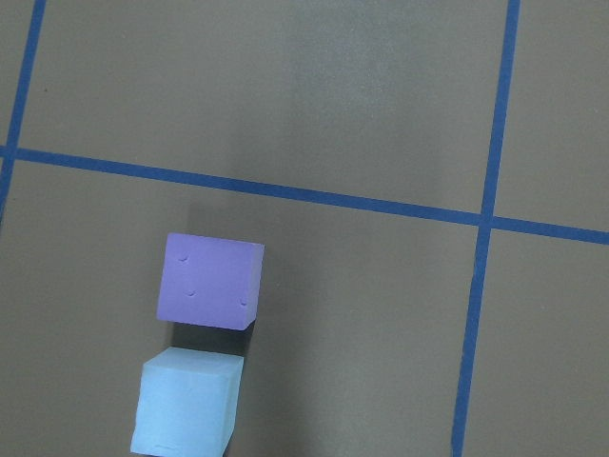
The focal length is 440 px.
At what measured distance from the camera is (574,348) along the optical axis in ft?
1.156

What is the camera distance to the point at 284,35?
37.1 centimetres

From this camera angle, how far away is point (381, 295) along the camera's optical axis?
358 millimetres

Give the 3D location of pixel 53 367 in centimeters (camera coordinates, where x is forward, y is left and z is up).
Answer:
(36.0, 20.6, -11.5)

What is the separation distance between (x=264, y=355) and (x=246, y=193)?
13.3cm

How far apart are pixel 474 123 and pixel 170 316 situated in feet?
0.926

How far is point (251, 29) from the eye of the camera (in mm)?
372

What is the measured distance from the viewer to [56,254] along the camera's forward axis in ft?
1.198

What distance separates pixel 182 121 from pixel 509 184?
0.908ft

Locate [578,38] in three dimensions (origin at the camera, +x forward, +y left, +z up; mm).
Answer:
(366, -229, 158)

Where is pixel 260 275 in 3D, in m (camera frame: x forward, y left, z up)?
(0.357, 0.036, -0.040)

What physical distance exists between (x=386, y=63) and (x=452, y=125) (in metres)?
0.075

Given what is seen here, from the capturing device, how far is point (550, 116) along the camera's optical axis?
363 mm

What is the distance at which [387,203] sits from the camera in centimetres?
36.2

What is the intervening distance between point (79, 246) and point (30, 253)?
0.042 m

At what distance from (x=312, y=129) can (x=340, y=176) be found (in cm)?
4.5

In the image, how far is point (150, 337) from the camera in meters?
0.360

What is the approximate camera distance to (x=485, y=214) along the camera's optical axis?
360 mm
